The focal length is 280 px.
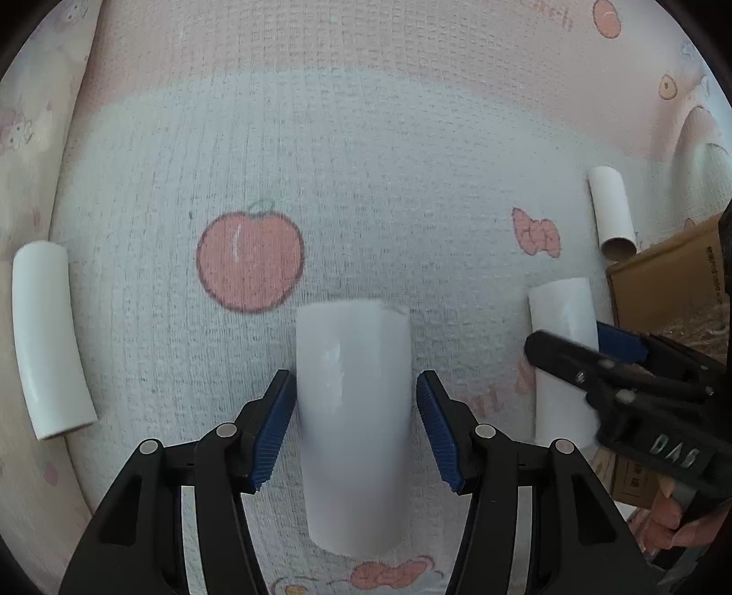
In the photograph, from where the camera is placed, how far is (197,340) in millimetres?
113

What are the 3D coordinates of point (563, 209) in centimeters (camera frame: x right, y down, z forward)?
(16.8, -8.0, 18.2)

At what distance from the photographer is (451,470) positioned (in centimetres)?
6.9

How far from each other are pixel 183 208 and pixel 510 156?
8.98 inches

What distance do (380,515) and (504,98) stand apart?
326mm

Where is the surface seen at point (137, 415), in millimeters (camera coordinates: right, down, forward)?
(-111, 54, 98)

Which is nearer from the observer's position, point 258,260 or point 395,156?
point 258,260

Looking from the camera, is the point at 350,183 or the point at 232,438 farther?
the point at 350,183

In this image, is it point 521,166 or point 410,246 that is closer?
point 410,246

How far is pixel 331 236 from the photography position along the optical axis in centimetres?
13.5

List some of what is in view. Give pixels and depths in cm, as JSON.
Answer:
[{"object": "white tube", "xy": [352, 425], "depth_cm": 9.4}, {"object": "cloth", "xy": [366, 160], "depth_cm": 14.7}]

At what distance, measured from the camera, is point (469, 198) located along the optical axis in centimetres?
15.8

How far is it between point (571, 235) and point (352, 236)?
7.13 inches

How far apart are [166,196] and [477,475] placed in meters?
0.185

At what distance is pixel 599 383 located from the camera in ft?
0.300

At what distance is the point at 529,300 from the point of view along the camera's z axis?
148 mm

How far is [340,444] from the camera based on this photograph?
94mm

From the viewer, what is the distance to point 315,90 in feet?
0.495
